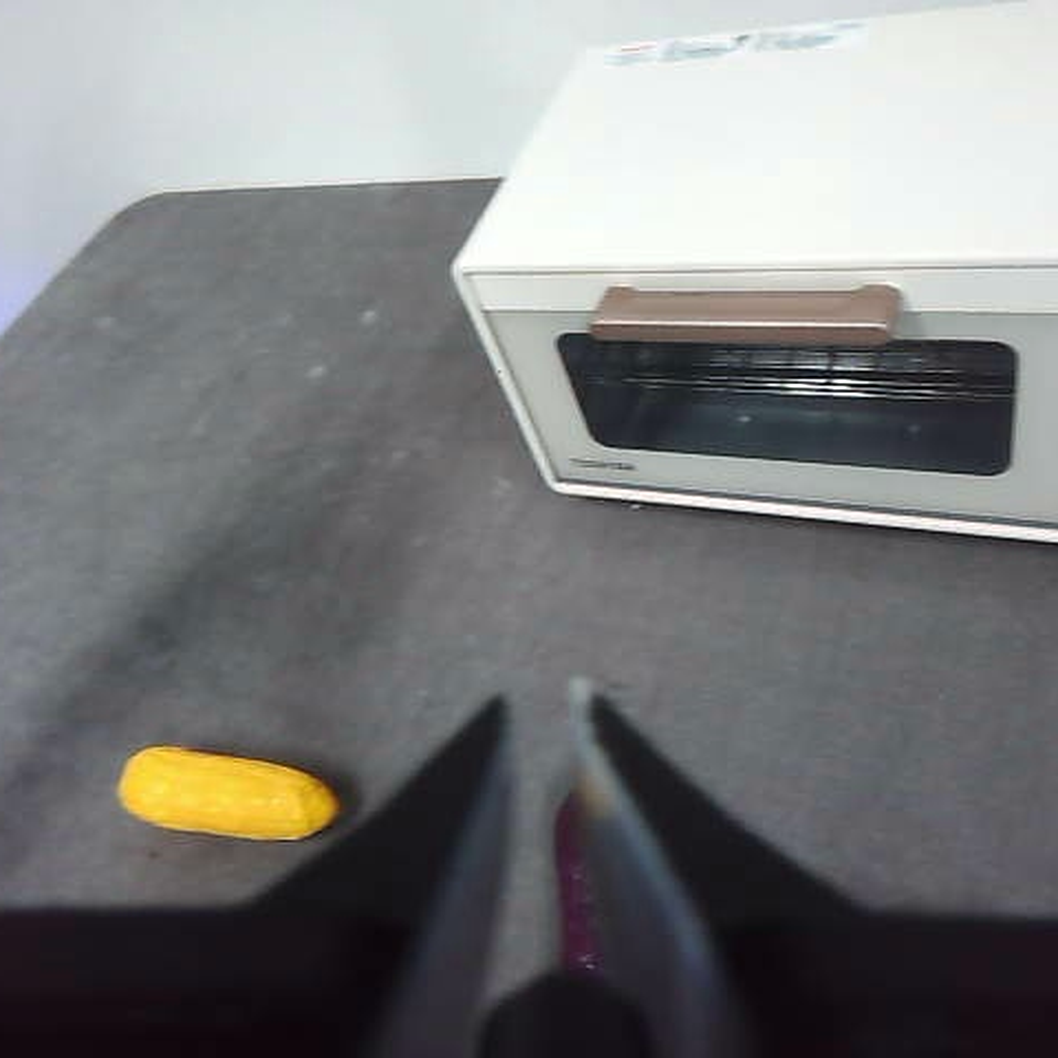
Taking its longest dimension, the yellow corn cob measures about 12.6 cm.
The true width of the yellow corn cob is 4.1 cm.
